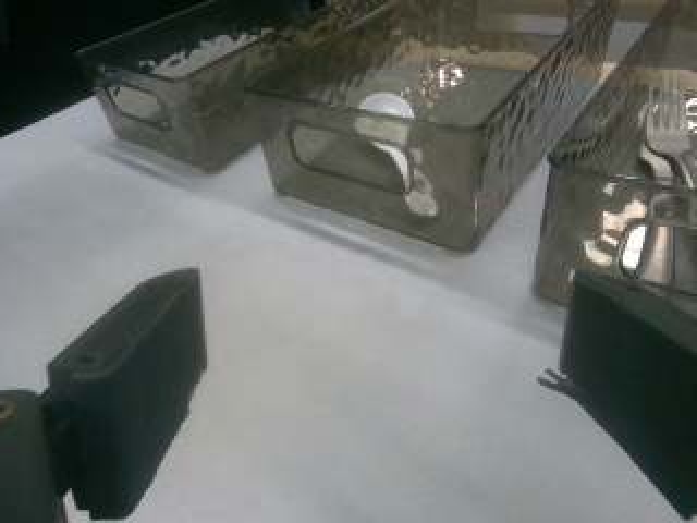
Depth to pixel <144, 441>, please. Round it. Write numbers in words.
Answer: seven centimetres
please estimate depth for pixel <604, 114>
Round it. Write numbers in words.
Answer: twenty-five centimetres
Find the real distance, not the image one, between pixel <197, 471> and pixel <327, 242>. Round it. Write numbers in words.
Answer: fifteen centimetres
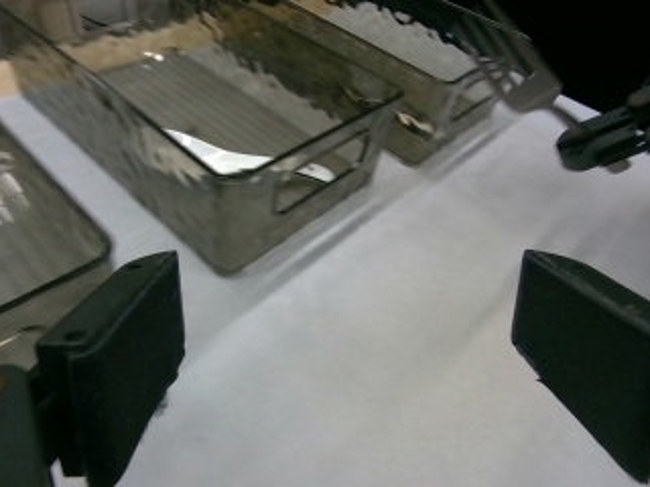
Depth to pixel <474, 313>, please. Round it. Write numbers in words.
Answer: twenty-seven centimetres
please estimate depth for pixel <295, 153>
Round it. Write numbers in words.
Answer: twenty-two centimetres
Find the real distance, not the image one, between pixel <425, 370> and pixel <246, 412>. Round it. Write numbers in words.
Answer: ten centimetres
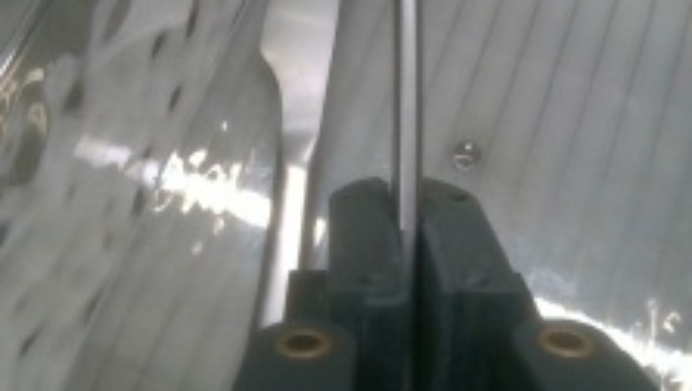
Depth to pixel <57, 63>, please. Round it. Write numbers in words.
Answer: twelve centimetres
please estimate depth for pixel <131, 274>
Round it. Write numbers in words.
Answer: seventeen centimetres
Find the real distance, not the image one, between pixel <584, 203> and pixel <485, 355>. Round it. Write numbers in words.
Answer: eleven centimetres
